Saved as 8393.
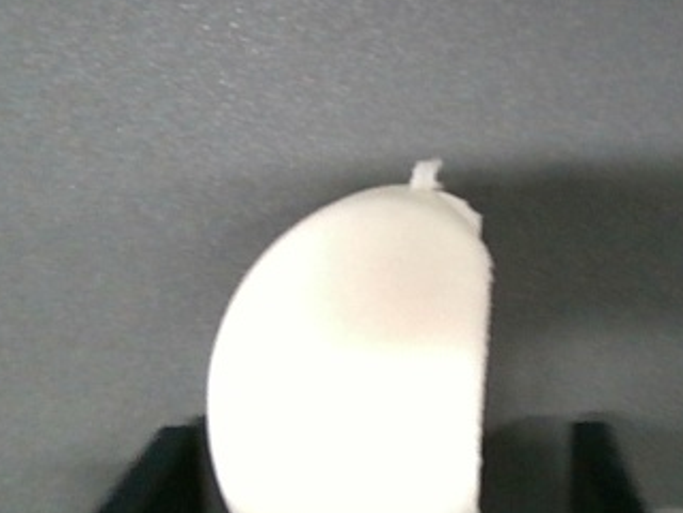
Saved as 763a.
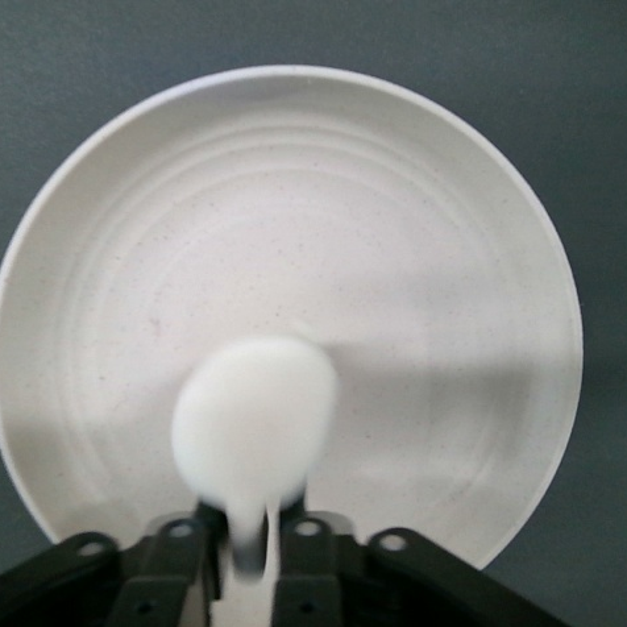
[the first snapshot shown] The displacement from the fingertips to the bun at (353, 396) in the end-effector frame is 1 millimeter to the left, 39 millimeters up and 54 millimeters back.
